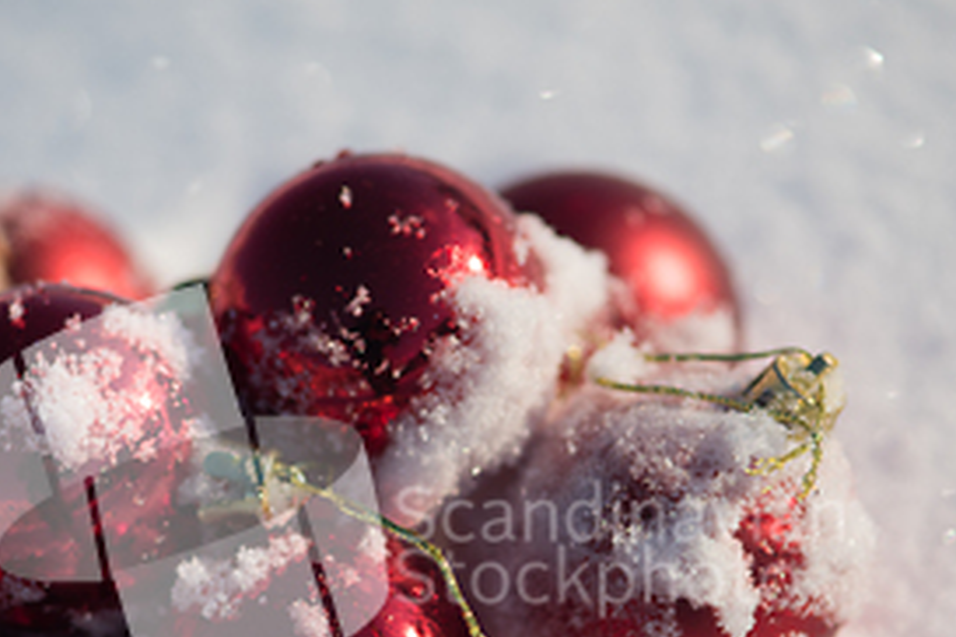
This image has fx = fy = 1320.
Question: Depth to the spot at (316, 418), please. Answer in centimeters. Format: JSON
Answer: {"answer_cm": 21.8}

Question: depth of the red christmas ball seen at (677, 558)
Answer in centimeters. Format: JSON
Answer: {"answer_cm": 21.1}

Question: Give me the depth of the spot at (628, 505). Answer in centimeters. Format: JSON
Answer: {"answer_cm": 21.6}

